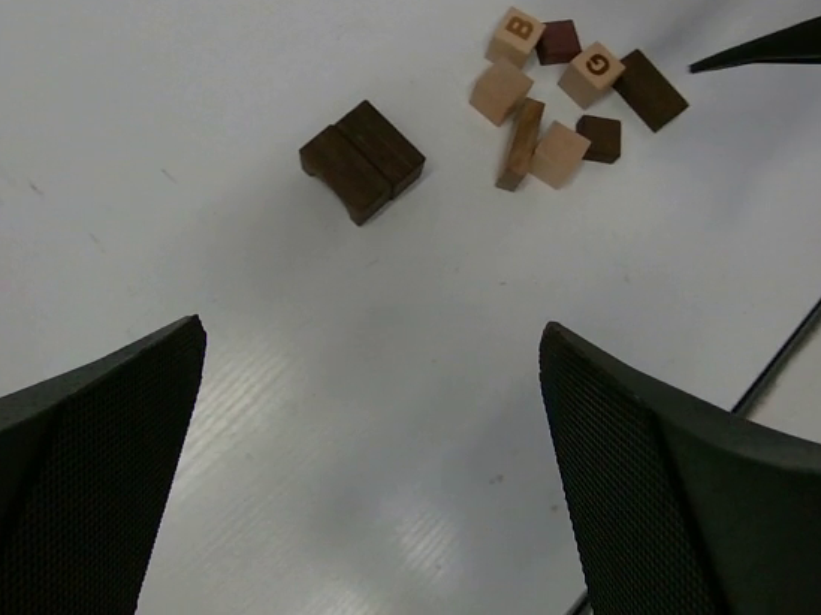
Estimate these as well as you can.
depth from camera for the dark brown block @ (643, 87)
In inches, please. 17.1 in
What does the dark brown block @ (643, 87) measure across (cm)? 3.2 cm
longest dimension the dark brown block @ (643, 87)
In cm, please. 5.6 cm
